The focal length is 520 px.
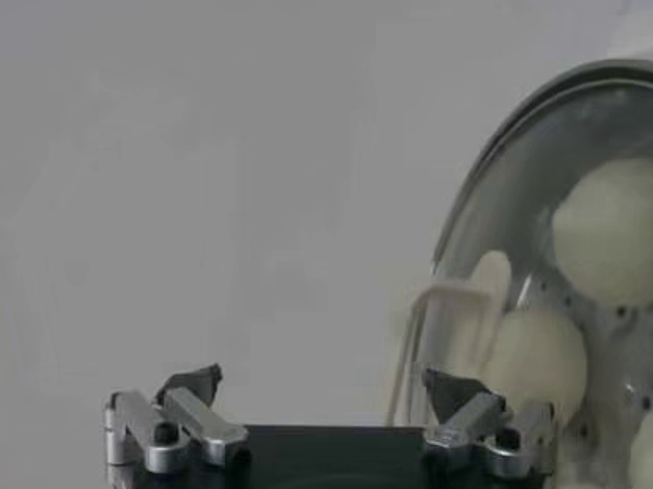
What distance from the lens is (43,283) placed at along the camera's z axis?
512mm

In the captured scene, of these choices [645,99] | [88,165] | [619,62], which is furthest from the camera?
[88,165]

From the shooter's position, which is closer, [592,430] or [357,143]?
[592,430]

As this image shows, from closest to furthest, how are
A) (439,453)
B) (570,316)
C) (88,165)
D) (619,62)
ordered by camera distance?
(439,453) → (619,62) → (570,316) → (88,165)

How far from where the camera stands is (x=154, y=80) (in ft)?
1.613

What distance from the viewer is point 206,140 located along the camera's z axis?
50.8 centimetres

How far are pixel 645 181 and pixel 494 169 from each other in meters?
0.082

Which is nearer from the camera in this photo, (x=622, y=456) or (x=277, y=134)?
(x=622, y=456)

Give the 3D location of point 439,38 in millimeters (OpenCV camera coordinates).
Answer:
(112, -205, 521)

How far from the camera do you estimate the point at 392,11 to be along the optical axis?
51.1cm

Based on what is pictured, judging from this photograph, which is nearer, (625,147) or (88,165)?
(625,147)

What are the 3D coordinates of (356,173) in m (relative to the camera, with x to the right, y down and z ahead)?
(0.030, -0.072, 0.535)

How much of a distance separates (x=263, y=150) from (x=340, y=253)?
134 millimetres

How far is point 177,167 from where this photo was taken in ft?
1.670

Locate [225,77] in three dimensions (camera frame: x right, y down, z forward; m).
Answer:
(-0.098, -0.162, 0.500)

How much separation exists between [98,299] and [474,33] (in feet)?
1.532

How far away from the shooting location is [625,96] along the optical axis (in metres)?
0.244

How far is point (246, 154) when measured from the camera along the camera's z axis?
516 mm

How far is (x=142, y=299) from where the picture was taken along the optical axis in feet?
1.732

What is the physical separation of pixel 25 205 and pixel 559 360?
1.586ft

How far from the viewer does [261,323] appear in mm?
551

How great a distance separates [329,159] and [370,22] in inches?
5.43

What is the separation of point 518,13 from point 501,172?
295mm
